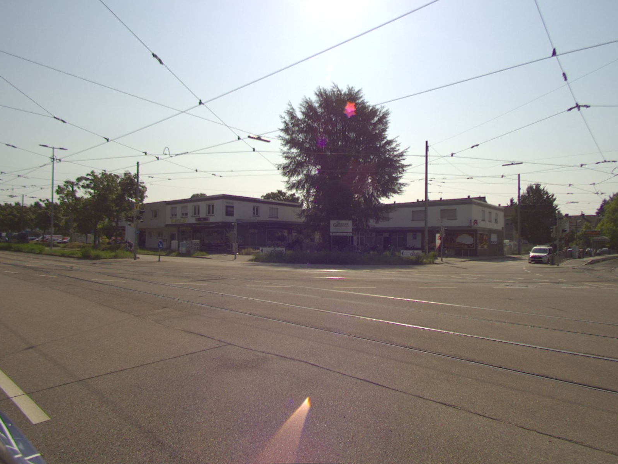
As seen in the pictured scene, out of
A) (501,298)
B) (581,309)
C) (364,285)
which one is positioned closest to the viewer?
(581,309)

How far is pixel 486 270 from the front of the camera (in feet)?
76.0

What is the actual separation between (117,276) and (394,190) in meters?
31.0

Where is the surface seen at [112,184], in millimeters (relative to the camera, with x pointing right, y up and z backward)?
(-27604, 6496, -53888)

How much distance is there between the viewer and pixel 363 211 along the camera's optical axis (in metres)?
41.6

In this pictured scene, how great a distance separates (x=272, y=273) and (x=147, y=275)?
17.3ft

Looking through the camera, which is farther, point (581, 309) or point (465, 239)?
point (465, 239)

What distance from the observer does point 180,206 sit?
174ft

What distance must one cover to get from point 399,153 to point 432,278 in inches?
1031

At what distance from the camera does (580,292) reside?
11.9 m

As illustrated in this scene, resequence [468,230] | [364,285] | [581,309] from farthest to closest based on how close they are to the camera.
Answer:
[468,230]
[364,285]
[581,309]

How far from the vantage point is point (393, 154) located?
3933 centimetres

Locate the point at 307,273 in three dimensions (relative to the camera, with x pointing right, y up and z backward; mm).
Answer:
(-82, -1867, -17759)

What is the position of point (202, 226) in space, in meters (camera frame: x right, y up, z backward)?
(-14.59, 0.81, -52.80)

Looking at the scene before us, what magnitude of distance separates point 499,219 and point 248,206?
36469 millimetres

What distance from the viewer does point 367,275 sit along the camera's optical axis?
17.3 meters

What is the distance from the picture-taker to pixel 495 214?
56059 millimetres

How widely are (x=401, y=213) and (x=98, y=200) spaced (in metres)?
42.1

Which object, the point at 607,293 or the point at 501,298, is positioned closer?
the point at 501,298

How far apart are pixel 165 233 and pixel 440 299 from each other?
5535cm

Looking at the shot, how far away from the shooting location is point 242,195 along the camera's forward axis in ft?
160

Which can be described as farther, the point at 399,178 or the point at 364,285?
the point at 399,178

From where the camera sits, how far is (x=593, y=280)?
1684 cm
